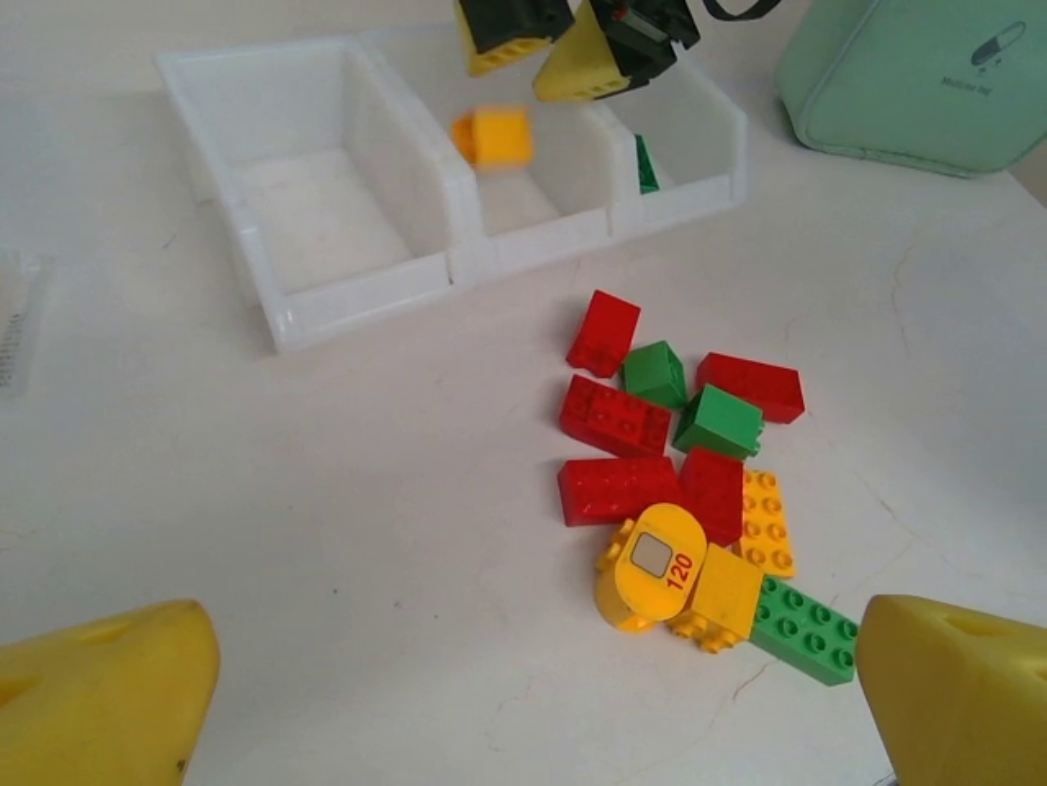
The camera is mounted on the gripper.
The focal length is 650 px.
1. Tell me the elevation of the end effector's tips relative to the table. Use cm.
22.7 cm.
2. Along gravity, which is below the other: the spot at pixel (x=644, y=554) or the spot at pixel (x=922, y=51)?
The spot at pixel (x=644, y=554).
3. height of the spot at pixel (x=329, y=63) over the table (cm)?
6.6 cm.
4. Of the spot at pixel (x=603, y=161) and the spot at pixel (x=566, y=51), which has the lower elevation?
The spot at pixel (x=603, y=161).
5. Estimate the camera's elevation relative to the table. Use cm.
32.2 cm.
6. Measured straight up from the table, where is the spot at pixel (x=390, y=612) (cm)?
0.0 cm.
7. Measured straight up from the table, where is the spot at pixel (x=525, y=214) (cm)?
0.0 cm.
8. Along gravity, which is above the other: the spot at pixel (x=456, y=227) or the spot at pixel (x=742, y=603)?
The spot at pixel (x=456, y=227).
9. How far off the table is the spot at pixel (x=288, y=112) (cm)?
3.5 cm.
